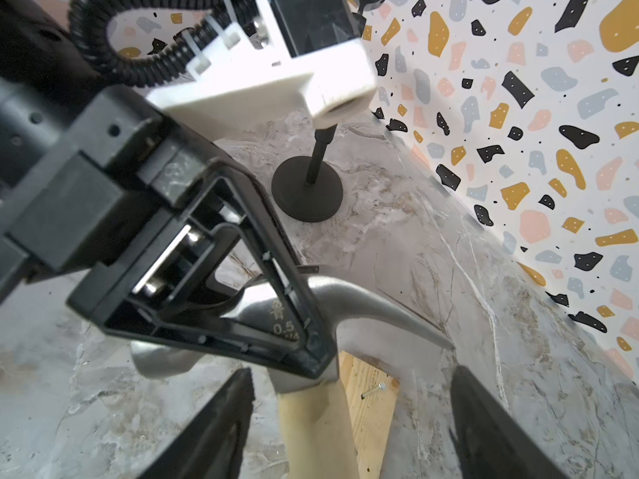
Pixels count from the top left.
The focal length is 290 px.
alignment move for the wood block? Depth aside, aligning with the wood block needs a move of 1.9 cm right and 21.9 cm down.
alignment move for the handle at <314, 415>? Depth aside, aligning with the handle at <314, 415> needs a move of 1.7 cm left and 3.7 cm down.
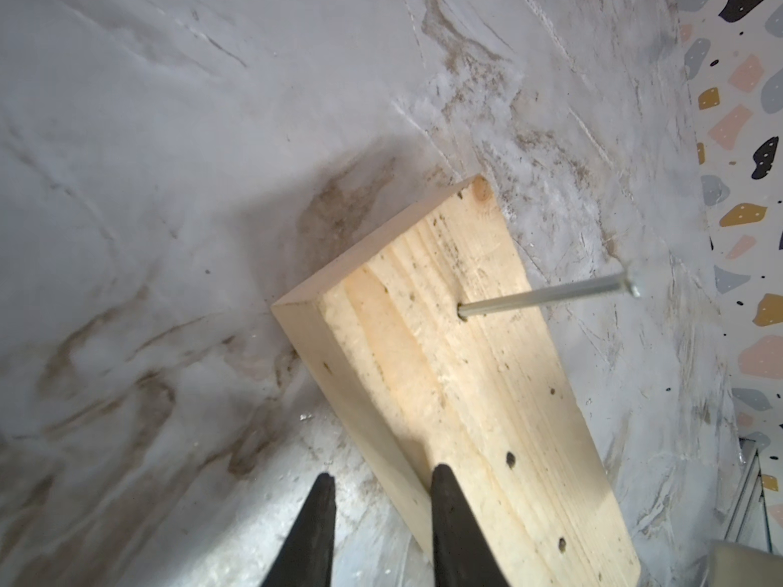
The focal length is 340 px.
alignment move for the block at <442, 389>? Depth aside, aligning with the block at <442, 389> needs a move of 2.1 cm right and 2.0 cm up.
